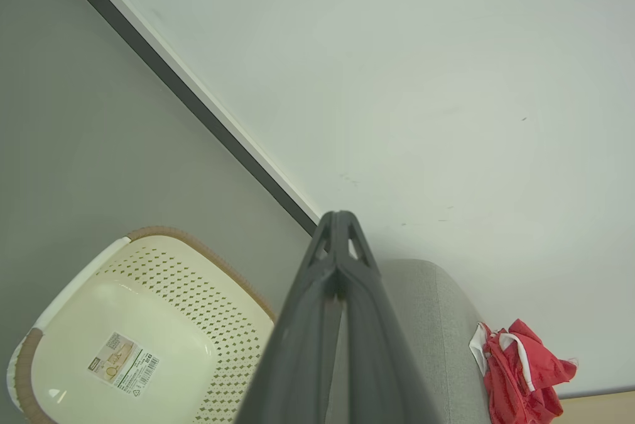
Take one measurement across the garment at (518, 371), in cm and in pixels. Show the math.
Actual span ≈ 17.4 cm
Edges: (481, 371), (575, 371)
Span in pixels = 575 - 481 = 94 px
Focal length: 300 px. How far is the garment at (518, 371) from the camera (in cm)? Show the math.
Depth = focal length * actual span / span in pixels = 300 * 17.4 / 94 = 55.5 cm
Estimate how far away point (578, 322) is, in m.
0.954
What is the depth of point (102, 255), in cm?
29.6
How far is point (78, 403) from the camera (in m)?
0.355
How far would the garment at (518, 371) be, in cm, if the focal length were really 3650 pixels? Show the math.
Depth = focal length * actual span / span in pixels = 3650 * 17.4 / 94 = 675.6 cm
